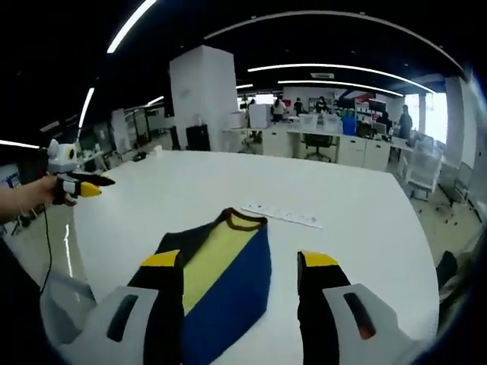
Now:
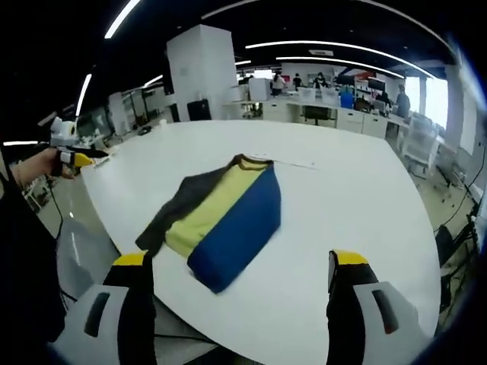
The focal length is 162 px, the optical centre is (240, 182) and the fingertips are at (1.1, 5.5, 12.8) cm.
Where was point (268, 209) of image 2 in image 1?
[256, 288]
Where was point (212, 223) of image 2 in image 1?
[194, 298]
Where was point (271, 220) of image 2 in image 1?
[257, 304]
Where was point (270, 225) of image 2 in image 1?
[256, 310]
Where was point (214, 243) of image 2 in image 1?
[194, 323]
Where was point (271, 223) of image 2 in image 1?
[257, 307]
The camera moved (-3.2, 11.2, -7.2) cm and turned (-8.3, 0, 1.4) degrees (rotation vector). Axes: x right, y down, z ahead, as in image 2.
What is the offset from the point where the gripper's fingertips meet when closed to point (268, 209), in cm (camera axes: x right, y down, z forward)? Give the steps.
Same point in image 1: (256, 288)
Lens distortion: too large to triangulate
Depth ≈ 37.5 cm
Right of the camera ≈ 6.8 cm
Down from the camera ≈ 6.3 cm
Offset = (right, down, depth) − fingertips = (6.8, 6.3, 37.5) − (1.1, 5.5, 12.8) = (5.7, 0.8, 24.7) cm
Between the fingers? no
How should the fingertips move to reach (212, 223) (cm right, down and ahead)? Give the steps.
Same point in image 1: (194, 298)
Lens distortion: too large to triangulate
Depth ≈ 37.2 cm
Right of the camera ≈ -6.6 cm
Down from the camera ≈ 9.6 cm
Offset = (right, down, depth) − fingertips = (-6.6, 9.6, 37.2) − (1.1, 5.5, 12.8) = (-7.7, 4.1, 24.4) cm
Between the fingers? no
